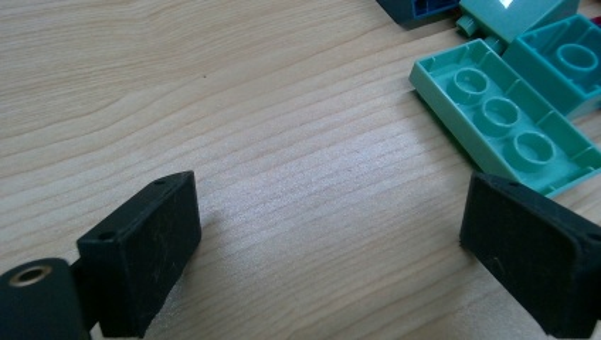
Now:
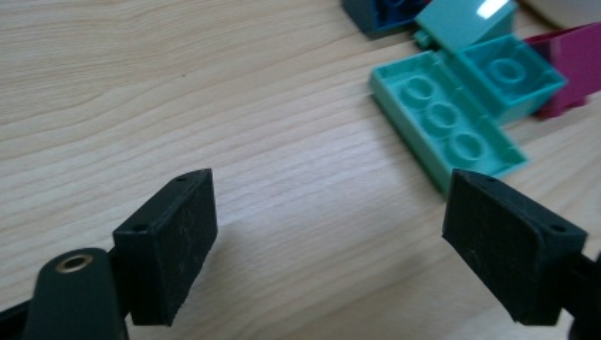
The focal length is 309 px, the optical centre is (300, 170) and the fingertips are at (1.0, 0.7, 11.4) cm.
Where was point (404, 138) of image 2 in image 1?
[454, 139]
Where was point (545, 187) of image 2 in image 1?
out of view
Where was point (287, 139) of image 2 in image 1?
[321, 143]
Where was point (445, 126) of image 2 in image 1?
[504, 125]
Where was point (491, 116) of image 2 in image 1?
[558, 113]
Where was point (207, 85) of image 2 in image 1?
[231, 86]
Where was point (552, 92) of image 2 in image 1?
out of view
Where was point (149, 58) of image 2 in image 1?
[167, 59]
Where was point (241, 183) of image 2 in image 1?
[271, 194]
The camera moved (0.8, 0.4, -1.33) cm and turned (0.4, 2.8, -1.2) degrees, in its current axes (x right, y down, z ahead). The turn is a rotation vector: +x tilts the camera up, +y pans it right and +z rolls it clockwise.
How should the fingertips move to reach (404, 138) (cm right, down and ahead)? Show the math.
In image 1: (454, 139)
Lens distortion: small
With the camera's turn undone = (454, 139) rotated by (-0.4, -2.8, 1.2) degrees = (436, 145)
Disparity in x = 436 − 404 = 32 px
Pixels from centre = 436 − 300 = 136 px
Depth = (focal length × move right − pixels from centre × move ahead) ÷ disparity = (309 × 0.8 − 136 × (-1.33)) ÷ 32 = (247.2 − (-180.88)) ÷ 32 = 428.08 ÷ 32 = 13.4 cm
Right of the camera = (x − centre x) × depth ÷ focal length = (404 − 300) × 13.4 ÷ 309 = 4.5 cm
Down from the camera = (y − centre y) × depth ÷ focal length = (138 − 170) × 13.4 ÷ 309 = -1.4 cm
From the fingertips = (right, down, depth) − fingertips = (4.5, -1.4, 13.4) − (1.0, 0.7, 11.4) = (3.5, -2.1, 2.0) cm
Between the fingers? no
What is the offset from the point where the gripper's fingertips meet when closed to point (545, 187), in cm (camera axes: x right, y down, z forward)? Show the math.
In image 1: out of view, so can't triangulate
Depth ≈ 12.5 cm
Right of the camera = (x − centre x) × depth ÷ focal length = (545 − 300) × 12.5 ÷ 309 = 9.9 cm
Down from the camera = (y − centre y) × depth ÷ focal length = (187 − 170) × 12.5 ÷ 309 = 0.7 cm
From the fingertips = (right, down, depth) − fingertips = (9.9, 0.7, 12.5) − (1.0, 0.7, 11.4) = (8.9, 0.0, 1.1) cm
Between the fingers? no
